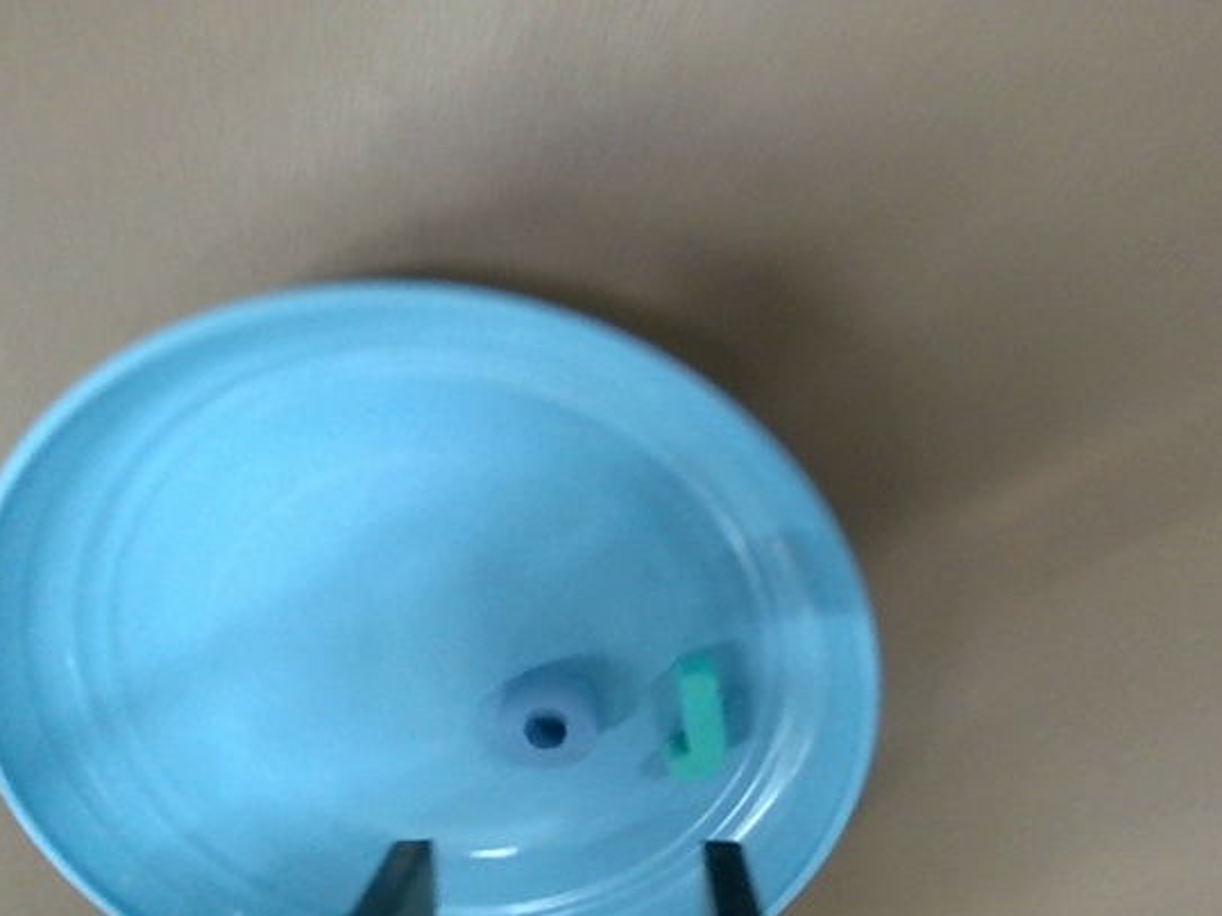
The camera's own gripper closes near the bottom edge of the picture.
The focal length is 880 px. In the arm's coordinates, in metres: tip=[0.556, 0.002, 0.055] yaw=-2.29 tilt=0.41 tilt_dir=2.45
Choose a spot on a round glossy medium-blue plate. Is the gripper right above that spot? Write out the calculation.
Round glossy medium-blue plate: at (359, 567)
Where the gripper would land: (574, 708)
Error right in the picture: about -0.046 m
Error up in the picture: about 0.038 m
Picture right, in the arm's axes = (cos(yaw), sin(yaw)) = (cos(-2.29), sin(-2.29)) = (-0.659, -0.752)
Picture up, in the arm's axes = (-sin(yaw), cos(yaw)) = (0.752, -0.659)
Move = error right * picture right + error up * picture up = -0.046 * (-0.659, -0.752) + 0.038 * (0.752, -0.659) = (0.059, 0.010) m
Goal = tip + move = (0.556, 0.002) + (0.059, 0.010) = (0.615, 0.012) m
Length of the move = sqrt(0.059^2 + 0.010^2) = 0.060 m
Lined up (within 0.02 m)? 0.060 >= 0.02, so no
